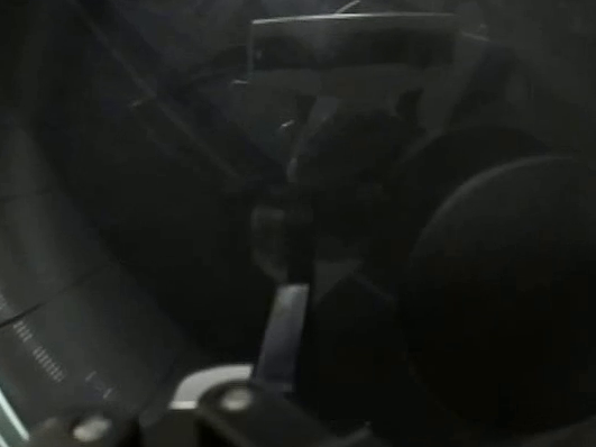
1. The knob at (541, 275) or the point at (186, 212): which one is nearer the camera?
knob at (541, 275)
2. How far does the point at (137, 14) lie from the point of view of this shot, in centimeters? Roughly is fine. Number only.
23
3. hey which is further back, the point at (287, 125) or the point at (195, 432)
point at (287, 125)
4. What's the distance to the point at (212, 178) from the camera position, in centimeters? Roughly is fine. Number only.
25
